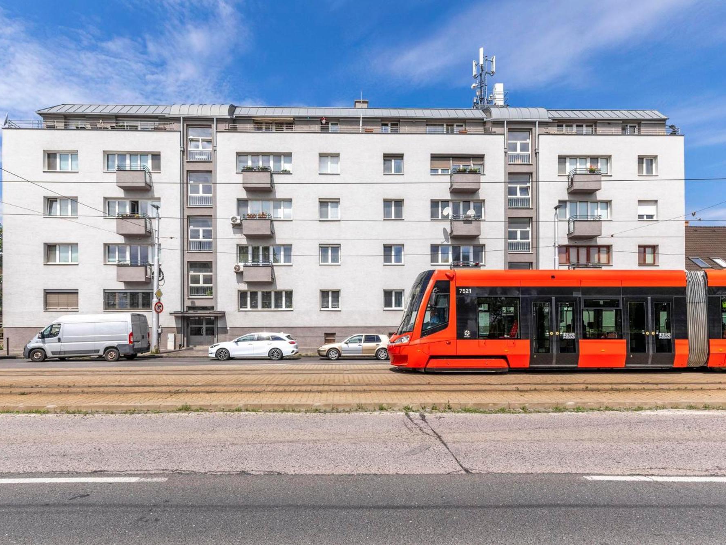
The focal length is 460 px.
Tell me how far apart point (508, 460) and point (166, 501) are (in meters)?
3.64

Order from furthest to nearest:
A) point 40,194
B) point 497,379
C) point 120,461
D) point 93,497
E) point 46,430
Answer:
point 40,194 → point 497,379 → point 46,430 → point 120,461 → point 93,497

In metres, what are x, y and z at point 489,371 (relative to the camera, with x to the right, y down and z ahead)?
(3.41, 2.69, 12.60)

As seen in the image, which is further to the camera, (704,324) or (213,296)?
(213,296)

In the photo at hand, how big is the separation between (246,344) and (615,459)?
60.2 feet

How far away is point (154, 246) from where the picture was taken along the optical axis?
2920cm

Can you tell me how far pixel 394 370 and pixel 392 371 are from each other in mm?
89

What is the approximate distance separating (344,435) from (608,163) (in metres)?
31.0

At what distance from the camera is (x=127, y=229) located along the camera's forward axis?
1115 inches

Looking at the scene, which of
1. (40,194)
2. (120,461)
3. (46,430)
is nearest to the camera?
(120,461)

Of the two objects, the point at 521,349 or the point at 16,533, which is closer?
the point at 16,533

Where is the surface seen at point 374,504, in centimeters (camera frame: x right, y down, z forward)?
(9, 205, 408)

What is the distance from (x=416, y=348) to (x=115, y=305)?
2395 centimetres

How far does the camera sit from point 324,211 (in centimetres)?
2996

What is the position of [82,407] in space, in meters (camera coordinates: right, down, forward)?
(-4.59, 2.21, 7.36)

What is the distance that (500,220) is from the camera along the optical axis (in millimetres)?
30631

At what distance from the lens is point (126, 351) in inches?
814

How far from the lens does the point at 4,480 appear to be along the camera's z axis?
4.53 m

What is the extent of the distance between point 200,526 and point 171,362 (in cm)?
1659

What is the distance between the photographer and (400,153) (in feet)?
99.8

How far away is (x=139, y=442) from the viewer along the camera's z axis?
5.78m

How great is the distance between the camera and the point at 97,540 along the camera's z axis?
11.1 feet

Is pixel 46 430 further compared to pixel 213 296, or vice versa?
pixel 213 296
